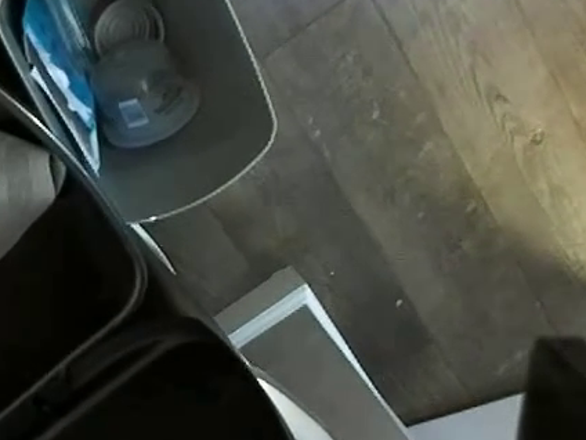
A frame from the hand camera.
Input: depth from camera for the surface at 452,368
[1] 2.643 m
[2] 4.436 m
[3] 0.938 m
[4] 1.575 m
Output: 4
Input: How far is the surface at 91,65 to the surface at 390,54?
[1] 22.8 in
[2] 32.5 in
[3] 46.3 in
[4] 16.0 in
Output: 4
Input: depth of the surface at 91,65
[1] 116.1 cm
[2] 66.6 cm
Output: 1
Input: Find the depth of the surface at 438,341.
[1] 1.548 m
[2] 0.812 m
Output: 1
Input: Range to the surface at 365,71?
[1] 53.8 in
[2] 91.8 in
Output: 1
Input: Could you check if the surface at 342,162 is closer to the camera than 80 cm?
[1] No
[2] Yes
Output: 1
